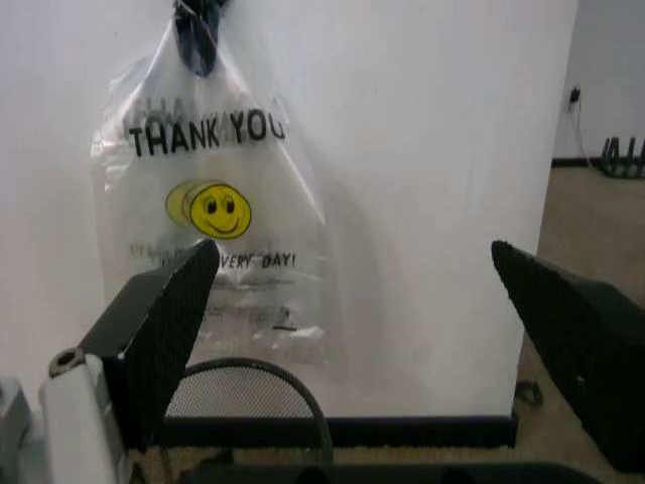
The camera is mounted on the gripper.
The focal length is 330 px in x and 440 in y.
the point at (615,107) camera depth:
2.356 metres
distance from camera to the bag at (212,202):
0.471 metres
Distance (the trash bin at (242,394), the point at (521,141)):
0.560 metres
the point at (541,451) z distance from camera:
0.610 metres
